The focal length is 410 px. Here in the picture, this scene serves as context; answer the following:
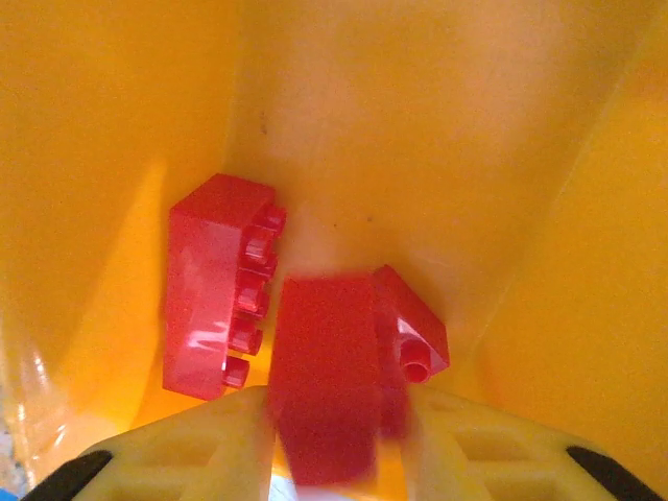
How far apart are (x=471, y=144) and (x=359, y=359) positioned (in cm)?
6.5

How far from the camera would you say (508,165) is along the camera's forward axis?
0.358ft

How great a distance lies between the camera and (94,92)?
0.228 feet

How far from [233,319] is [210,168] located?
4.3 cm

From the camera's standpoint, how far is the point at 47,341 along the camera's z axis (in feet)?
0.260

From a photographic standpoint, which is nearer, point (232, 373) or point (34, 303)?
point (34, 303)

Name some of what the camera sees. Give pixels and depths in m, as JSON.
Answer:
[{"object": "small red brick", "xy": [418, 328], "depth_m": 0.120}, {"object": "blurred red brick", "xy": [324, 387], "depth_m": 0.077}, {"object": "long red brick", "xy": [214, 293], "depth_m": 0.107}]

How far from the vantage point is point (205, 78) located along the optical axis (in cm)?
9.9

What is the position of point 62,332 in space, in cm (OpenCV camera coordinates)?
(-5.4, 1.6, 8.2)

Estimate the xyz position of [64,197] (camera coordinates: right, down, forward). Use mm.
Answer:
(-47, -10, 71)

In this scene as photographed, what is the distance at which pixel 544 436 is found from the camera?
6.6 cm

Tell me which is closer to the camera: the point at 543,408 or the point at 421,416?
the point at 421,416

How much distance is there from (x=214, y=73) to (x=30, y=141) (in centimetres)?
5.2

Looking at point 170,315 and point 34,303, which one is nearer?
point 34,303

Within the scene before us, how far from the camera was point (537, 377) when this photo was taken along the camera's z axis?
0.347 ft

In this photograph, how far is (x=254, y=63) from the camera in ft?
0.354

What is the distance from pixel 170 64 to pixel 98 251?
0.138 ft

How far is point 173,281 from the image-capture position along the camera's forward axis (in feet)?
0.354
